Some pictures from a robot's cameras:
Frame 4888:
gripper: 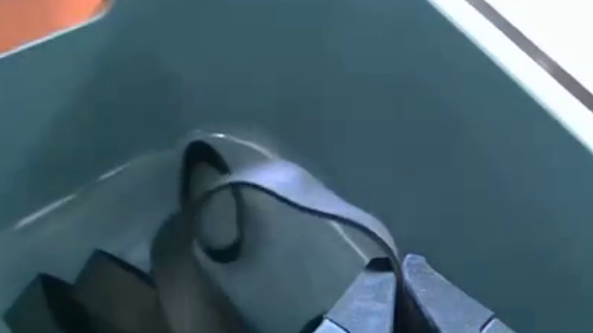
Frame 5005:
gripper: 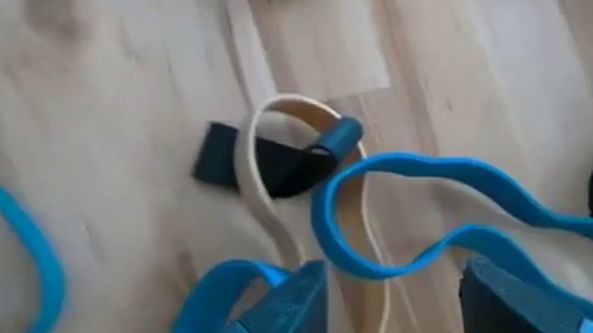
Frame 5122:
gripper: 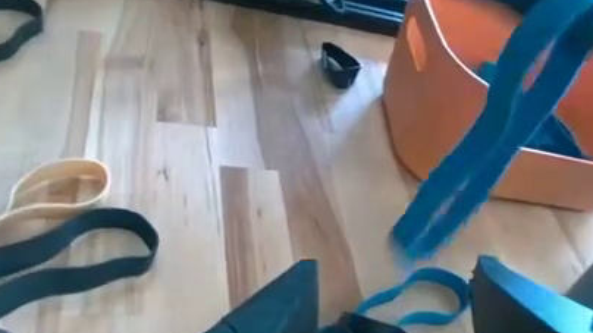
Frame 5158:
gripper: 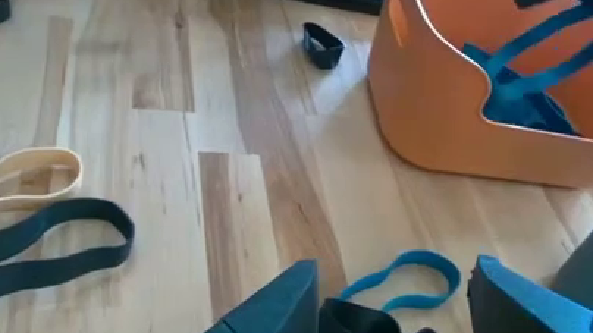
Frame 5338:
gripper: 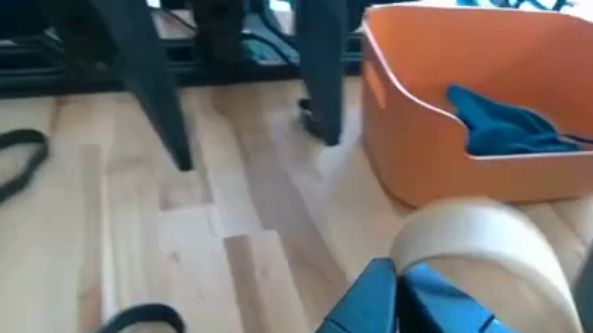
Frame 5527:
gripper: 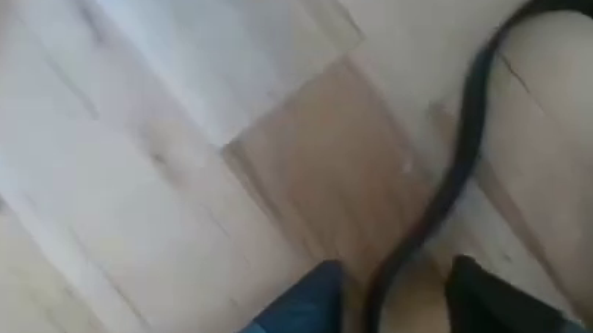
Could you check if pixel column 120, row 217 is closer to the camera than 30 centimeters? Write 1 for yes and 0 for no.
1
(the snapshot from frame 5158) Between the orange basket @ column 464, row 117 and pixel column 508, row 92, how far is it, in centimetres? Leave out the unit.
11.9
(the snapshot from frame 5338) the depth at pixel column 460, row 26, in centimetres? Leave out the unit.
49.0
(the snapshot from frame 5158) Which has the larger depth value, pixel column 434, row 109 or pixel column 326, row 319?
pixel column 434, row 109
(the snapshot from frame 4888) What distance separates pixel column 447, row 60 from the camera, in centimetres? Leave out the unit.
14.9
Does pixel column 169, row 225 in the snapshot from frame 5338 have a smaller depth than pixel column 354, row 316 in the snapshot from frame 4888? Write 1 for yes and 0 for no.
0
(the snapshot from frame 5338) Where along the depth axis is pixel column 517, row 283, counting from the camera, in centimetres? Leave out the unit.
8.7
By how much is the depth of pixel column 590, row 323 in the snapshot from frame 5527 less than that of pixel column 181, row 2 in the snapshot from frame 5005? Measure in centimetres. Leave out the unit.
7.7
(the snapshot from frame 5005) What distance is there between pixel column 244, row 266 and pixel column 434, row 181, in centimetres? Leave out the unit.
7.9
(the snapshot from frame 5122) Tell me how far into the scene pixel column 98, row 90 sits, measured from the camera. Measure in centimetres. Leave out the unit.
37.5
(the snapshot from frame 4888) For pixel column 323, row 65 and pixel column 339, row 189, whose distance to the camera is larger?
pixel column 339, row 189
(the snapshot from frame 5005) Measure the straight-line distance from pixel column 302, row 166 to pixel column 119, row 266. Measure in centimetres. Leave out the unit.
6.7
